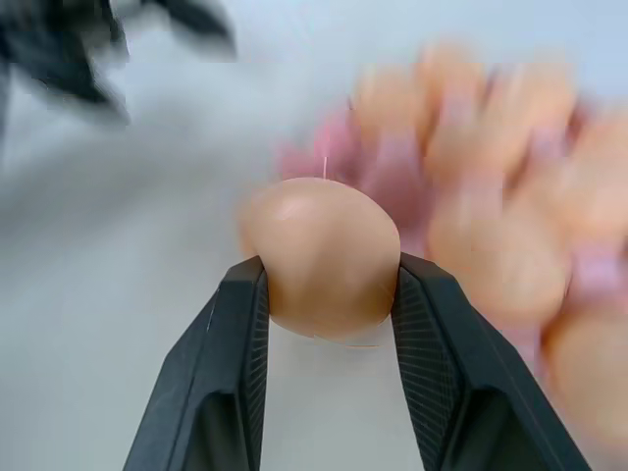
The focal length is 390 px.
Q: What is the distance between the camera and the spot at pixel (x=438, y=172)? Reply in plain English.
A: I'd say 6.7 inches.
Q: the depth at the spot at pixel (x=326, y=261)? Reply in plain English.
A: That's 3.4 inches.
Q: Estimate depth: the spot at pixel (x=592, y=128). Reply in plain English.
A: Around 6.3 inches.
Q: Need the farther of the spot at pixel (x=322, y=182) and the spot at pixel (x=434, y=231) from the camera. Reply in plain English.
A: Looks like the spot at pixel (x=434, y=231).
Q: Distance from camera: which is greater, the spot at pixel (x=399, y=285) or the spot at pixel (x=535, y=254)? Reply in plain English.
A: The spot at pixel (x=535, y=254) is deeper.
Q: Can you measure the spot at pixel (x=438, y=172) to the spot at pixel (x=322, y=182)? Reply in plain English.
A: Around 3.6 inches.
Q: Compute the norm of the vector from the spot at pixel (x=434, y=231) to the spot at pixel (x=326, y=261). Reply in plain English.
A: 2.9 inches or so.
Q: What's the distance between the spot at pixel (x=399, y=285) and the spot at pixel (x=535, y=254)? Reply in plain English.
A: ~2.4 inches
